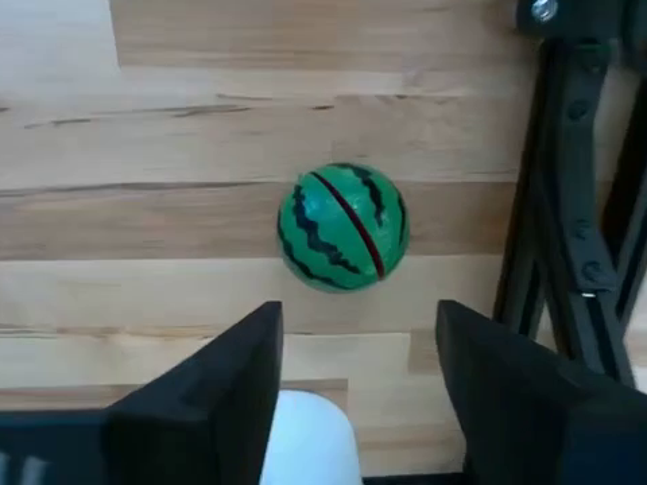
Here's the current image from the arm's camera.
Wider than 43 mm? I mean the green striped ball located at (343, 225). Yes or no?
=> yes
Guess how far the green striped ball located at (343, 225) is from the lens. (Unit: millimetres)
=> 179 mm
